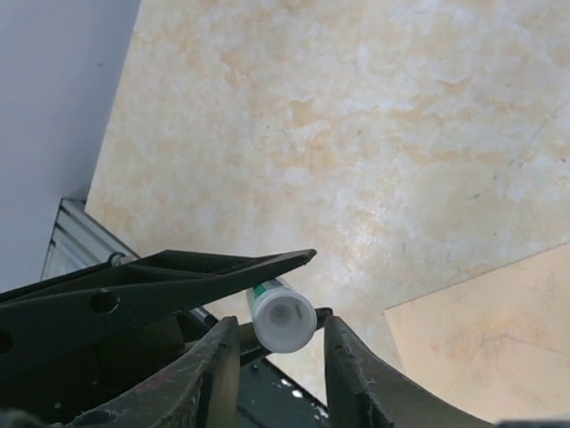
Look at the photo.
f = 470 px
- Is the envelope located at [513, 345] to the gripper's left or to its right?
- right
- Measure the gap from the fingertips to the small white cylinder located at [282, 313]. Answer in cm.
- 0.4 centimeters
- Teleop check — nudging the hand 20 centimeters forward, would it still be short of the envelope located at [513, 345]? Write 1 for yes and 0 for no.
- 0
